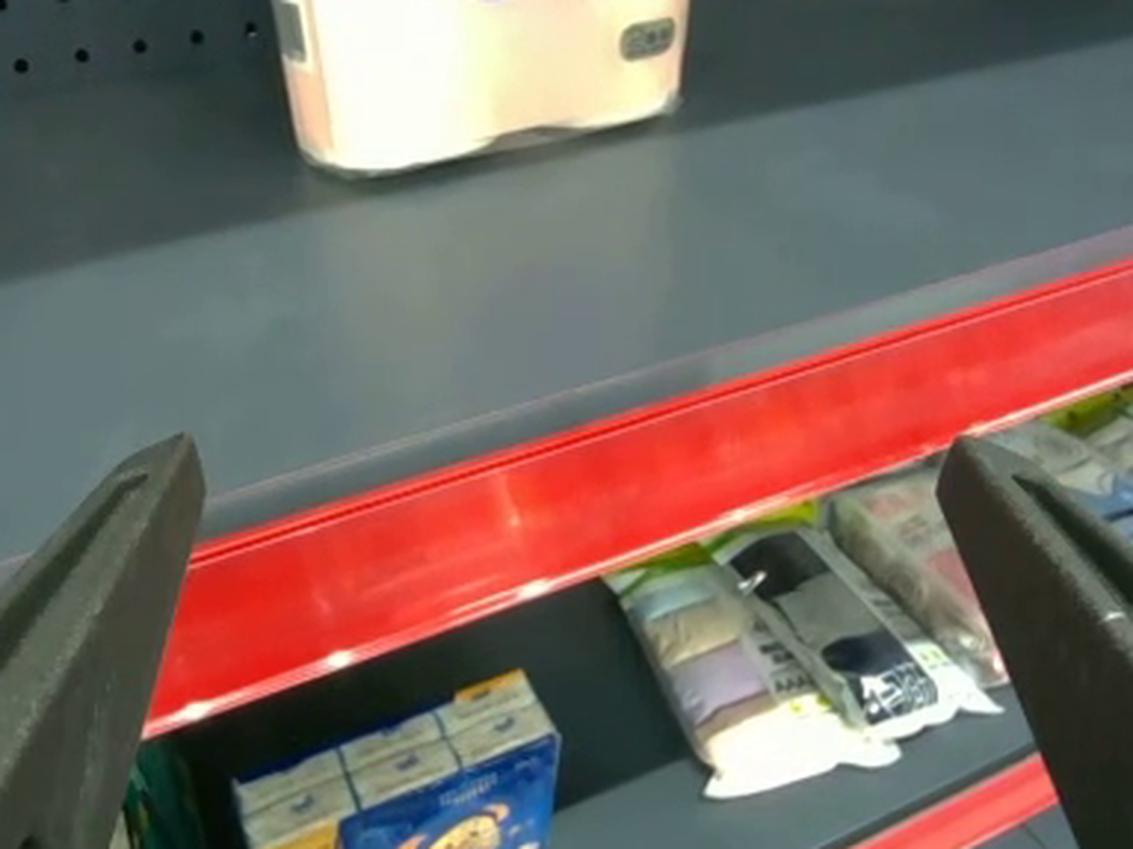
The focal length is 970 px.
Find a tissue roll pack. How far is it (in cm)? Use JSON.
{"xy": [451, 51], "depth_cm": 33.1}
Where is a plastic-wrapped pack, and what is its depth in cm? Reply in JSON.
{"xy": [909, 687], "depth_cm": 61.1}
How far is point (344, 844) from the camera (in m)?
0.479
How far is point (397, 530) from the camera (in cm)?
24.8
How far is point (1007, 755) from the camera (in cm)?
63.7
